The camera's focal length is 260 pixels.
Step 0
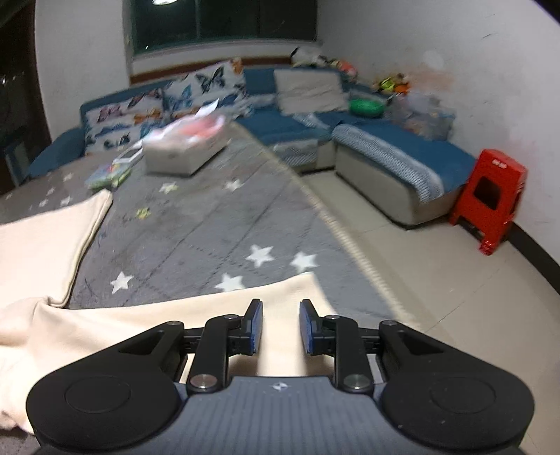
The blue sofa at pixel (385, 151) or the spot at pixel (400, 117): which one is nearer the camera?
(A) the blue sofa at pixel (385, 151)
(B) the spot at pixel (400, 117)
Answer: A
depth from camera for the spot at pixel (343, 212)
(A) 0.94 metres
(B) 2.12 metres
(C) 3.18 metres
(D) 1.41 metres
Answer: D
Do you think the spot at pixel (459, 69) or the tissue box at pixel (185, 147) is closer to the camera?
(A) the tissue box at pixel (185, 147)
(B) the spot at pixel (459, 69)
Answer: A
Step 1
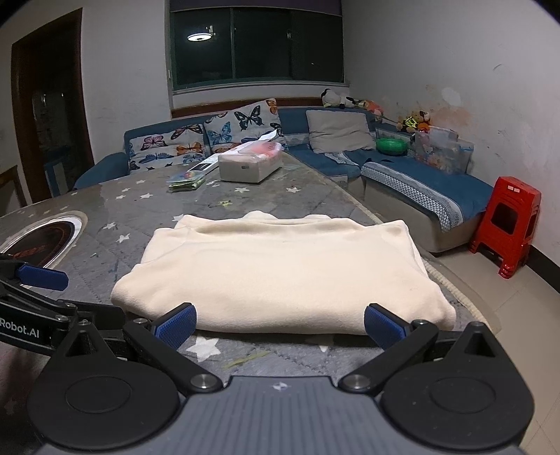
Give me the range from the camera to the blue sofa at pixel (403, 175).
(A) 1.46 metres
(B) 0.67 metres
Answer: A
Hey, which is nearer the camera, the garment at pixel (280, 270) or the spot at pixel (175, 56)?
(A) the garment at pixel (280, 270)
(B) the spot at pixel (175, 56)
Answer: A
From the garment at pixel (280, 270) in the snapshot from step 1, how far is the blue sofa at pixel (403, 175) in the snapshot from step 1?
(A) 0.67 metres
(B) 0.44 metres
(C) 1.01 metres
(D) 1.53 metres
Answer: D
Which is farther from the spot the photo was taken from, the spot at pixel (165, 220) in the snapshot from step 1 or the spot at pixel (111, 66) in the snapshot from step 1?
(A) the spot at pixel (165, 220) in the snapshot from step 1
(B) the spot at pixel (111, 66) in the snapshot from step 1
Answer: B
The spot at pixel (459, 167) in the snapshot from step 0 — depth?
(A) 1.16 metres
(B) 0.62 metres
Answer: A
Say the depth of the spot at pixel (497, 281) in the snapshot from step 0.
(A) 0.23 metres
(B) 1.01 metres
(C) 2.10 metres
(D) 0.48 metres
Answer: B
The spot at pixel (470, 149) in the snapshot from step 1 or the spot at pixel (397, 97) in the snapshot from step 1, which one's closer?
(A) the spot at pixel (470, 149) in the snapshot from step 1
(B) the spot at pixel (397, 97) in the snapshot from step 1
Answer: A
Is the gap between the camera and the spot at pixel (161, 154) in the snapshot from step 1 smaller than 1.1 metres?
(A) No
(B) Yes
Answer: A
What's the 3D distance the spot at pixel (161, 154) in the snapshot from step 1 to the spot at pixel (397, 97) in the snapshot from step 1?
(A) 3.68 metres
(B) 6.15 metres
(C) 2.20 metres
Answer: C
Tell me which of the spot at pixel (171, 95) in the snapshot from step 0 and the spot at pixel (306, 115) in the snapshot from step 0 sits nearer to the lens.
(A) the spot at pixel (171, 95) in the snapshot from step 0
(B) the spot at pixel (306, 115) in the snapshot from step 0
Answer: A
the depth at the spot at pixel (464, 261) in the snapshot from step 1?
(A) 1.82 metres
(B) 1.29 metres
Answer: B
